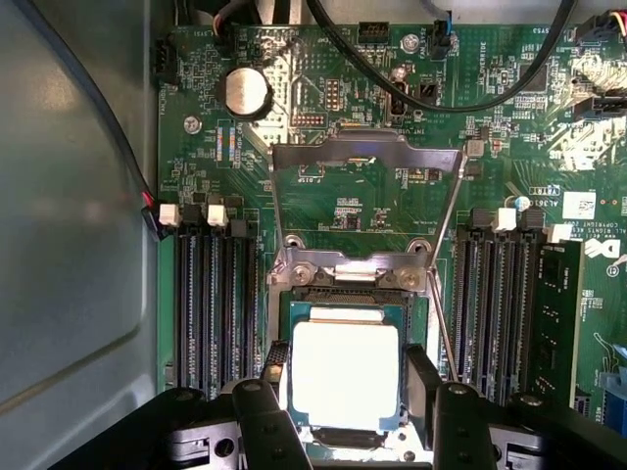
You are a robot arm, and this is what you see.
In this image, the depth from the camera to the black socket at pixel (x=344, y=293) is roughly 0.167 meters.
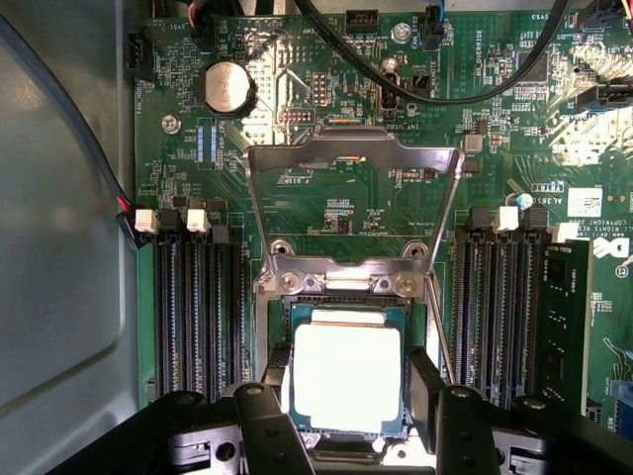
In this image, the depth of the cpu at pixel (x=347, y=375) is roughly 0.158 meters.
